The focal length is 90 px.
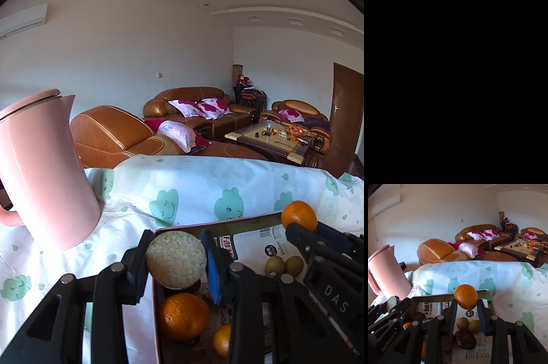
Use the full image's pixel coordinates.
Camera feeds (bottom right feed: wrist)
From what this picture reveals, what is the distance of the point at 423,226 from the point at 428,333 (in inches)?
95.39

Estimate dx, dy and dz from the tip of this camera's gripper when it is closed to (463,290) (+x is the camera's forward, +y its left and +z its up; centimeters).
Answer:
(-1.2, 0.7, 2.3)

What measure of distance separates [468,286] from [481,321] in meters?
0.053

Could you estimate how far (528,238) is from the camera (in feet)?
6.809

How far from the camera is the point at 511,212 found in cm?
264.7

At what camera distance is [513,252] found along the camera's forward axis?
3.766 feet

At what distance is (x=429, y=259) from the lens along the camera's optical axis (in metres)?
1.266

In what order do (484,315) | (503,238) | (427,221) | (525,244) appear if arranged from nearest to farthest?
(484,315), (525,244), (427,221), (503,238)

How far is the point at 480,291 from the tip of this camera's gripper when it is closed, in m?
0.062

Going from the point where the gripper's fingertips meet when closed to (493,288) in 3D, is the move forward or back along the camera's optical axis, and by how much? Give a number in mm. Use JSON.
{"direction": "forward", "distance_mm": 72}

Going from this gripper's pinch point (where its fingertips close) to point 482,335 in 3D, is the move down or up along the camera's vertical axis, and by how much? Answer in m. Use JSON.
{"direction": "down", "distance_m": 0.073}

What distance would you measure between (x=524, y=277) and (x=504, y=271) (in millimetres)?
56

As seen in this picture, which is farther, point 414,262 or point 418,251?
point 414,262

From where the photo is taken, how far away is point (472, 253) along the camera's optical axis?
1197 mm

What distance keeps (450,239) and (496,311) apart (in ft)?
8.422

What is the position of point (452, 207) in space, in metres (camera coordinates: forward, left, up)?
(2.044, 0.235, 2.076)

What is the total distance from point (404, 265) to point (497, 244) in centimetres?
243.4

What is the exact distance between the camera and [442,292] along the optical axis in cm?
25.4

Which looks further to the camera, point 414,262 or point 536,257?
point 414,262

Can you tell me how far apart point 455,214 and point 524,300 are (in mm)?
2827

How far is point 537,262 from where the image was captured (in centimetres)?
104.9

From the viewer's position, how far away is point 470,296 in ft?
0.353

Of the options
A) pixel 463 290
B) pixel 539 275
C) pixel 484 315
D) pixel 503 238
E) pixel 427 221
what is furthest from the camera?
pixel 503 238

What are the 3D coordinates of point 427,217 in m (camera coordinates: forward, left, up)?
(1.831, 0.851, 1.533)

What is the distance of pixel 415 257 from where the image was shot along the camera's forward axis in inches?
81.71

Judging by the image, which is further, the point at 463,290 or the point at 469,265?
the point at 469,265

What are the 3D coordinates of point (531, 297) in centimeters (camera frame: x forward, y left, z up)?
(14.7, -18.1, -5.6)
